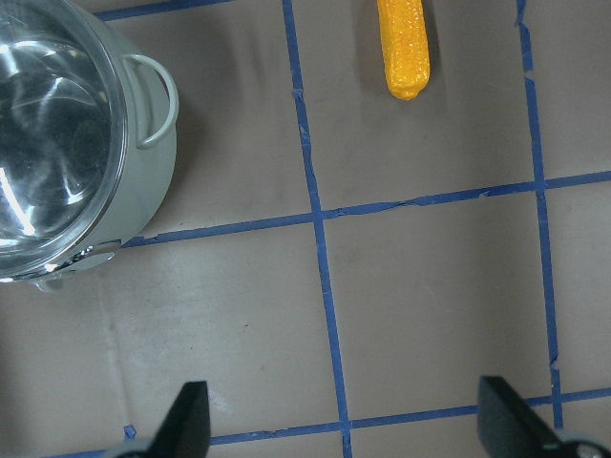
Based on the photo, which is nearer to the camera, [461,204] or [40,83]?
[40,83]

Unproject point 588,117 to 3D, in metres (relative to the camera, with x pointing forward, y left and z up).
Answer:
(0.455, -0.287, 0.112)

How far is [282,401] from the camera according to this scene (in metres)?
0.493

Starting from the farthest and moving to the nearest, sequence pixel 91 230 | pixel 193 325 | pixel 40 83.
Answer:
1. pixel 193 325
2. pixel 40 83
3. pixel 91 230

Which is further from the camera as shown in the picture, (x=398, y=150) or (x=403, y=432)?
(x=403, y=432)

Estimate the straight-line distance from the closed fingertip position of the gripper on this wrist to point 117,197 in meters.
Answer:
0.228

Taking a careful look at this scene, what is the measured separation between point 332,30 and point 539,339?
0.397m

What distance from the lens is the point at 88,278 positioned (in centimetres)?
48.5

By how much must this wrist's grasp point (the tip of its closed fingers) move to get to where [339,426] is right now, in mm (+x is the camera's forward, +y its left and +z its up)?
(334, -21, -164)

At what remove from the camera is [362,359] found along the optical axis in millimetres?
486

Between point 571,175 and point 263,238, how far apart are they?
332 mm

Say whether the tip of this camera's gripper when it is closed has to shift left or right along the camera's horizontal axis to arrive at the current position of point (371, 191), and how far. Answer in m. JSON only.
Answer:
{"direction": "right", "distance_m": 0.053}

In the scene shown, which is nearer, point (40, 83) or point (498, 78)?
point (40, 83)

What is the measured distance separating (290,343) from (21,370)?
309 mm

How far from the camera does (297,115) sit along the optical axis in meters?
0.462

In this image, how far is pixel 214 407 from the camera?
0.496 meters

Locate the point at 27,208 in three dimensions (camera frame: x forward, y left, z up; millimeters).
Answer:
(397, 256, 16)

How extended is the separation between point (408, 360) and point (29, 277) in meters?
0.371

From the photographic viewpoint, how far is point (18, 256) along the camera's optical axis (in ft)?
1.079

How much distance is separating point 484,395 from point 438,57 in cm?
39.4

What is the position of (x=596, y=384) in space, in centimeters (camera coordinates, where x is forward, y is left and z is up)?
(48.3, -31.4, -17.4)

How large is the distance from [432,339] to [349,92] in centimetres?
28.0

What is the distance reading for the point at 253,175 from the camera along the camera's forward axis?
0.469 m

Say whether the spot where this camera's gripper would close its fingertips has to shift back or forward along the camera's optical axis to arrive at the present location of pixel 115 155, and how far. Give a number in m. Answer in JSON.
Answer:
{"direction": "forward", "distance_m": 0.140}

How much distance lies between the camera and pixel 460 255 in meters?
0.472

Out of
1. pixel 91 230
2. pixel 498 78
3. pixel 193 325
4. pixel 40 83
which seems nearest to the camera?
pixel 91 230

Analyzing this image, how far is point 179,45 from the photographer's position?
457mm
